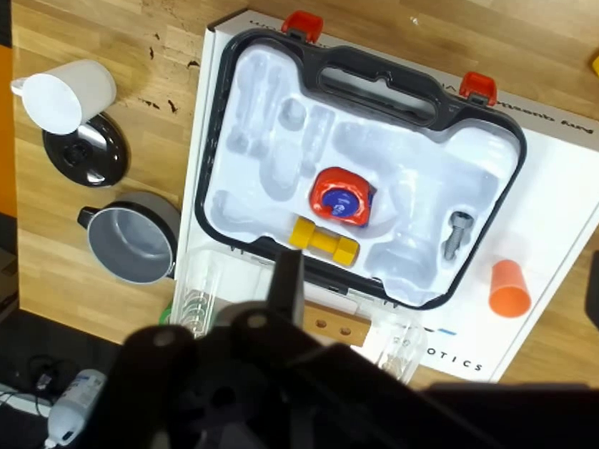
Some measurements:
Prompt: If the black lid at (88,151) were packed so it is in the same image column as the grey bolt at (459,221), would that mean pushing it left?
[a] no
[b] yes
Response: [a]

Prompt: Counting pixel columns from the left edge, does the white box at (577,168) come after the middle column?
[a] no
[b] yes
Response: [b]

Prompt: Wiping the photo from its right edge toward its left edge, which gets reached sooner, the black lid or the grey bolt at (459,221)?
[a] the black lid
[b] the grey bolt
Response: [b]

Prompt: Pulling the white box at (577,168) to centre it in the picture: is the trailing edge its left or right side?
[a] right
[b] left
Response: [a]

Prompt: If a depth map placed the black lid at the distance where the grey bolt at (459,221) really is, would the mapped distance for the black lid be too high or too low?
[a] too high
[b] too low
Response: [b]

